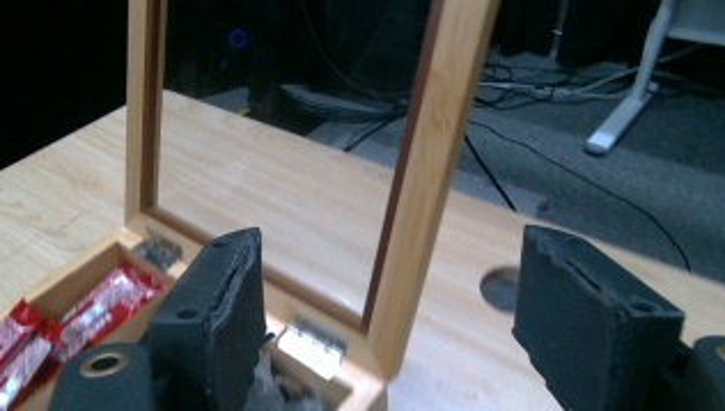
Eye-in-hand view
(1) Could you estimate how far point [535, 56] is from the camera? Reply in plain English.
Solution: From the lens, point [535, 56] is about 211.5 centimeters away.
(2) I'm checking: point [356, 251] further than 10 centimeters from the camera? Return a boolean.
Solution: true
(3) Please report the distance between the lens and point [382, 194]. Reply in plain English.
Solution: Looking through the camera, point [382, 194] is about 25.0 centimeters away.
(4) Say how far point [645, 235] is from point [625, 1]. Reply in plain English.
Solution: The distance of point [645, 235] from point [625, 1] is about 97.9 centimeters.
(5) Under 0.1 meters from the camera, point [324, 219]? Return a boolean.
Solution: false
